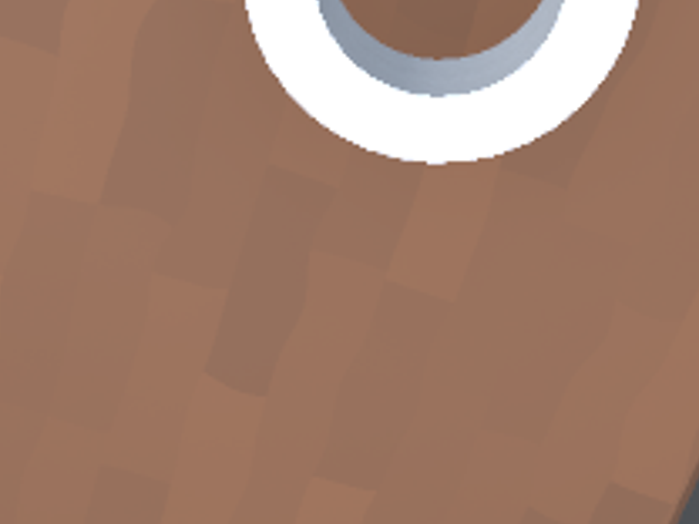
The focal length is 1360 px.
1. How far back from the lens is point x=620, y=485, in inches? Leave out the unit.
8.6
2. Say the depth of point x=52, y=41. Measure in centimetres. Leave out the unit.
19.7
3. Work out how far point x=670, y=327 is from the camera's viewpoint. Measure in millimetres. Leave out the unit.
207
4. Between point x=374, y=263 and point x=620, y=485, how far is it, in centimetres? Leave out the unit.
5.4
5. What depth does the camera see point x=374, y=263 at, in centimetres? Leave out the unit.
20.7
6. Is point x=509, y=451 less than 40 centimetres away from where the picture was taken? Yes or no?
yes
